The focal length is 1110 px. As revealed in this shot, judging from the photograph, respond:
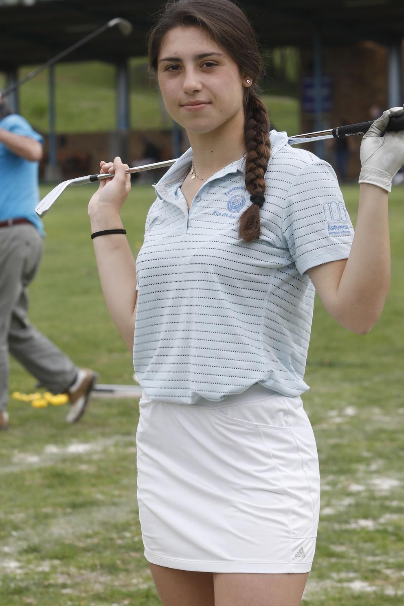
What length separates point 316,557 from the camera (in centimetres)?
458

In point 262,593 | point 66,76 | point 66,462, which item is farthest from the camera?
point 66,76

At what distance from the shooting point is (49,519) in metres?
5.08

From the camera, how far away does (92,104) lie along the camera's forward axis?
168 ft

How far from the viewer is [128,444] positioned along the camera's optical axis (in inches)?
250

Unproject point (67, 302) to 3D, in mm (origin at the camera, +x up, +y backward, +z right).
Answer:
(5, -12020, -1458)

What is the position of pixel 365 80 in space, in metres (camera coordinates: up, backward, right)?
(5.87, -29.00, 4.30)

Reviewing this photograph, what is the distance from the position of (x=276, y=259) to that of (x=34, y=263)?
4558mm

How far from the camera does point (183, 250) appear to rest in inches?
90.6

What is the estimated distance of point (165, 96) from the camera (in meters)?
2.38

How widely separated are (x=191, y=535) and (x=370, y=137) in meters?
0.88

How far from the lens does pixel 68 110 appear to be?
4975cm

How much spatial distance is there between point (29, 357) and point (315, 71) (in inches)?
863

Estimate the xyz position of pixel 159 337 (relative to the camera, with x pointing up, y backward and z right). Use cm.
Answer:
(-7, -234, -9)

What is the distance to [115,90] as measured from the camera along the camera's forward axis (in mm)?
54700

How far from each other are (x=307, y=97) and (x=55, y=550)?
25.4m

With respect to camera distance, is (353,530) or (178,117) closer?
(178,117)

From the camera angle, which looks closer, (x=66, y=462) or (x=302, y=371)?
(x=302, y=371)

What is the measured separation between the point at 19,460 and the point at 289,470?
4013 millimetres

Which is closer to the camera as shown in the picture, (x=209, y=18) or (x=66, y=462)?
(x=209, y=18)

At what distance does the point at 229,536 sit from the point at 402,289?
33.4 ft

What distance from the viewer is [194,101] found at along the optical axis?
7.59 ft

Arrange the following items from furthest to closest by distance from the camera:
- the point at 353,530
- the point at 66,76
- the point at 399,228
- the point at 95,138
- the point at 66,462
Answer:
the point at 66,76 > the point at 95,138 > the point at 399,228 > the point at 66,462 > the point at 353,530
